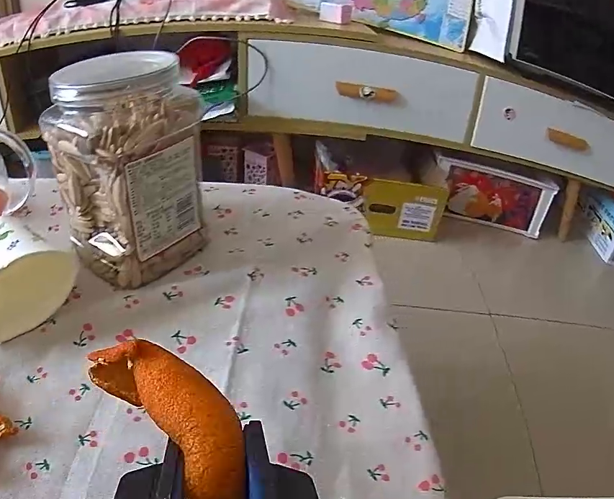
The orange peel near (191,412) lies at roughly 9.8 cm from the camera.
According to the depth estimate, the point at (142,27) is 77.3 cm from the camera.
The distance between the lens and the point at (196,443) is 9.2 cm.
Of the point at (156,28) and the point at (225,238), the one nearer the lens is the point at (225,238).
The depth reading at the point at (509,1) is 72.5 cm.
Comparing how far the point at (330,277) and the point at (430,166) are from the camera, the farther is the point at (430,166).
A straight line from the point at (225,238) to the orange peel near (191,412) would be 26.3 cm long.
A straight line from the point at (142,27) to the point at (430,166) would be 71.1 cm long.
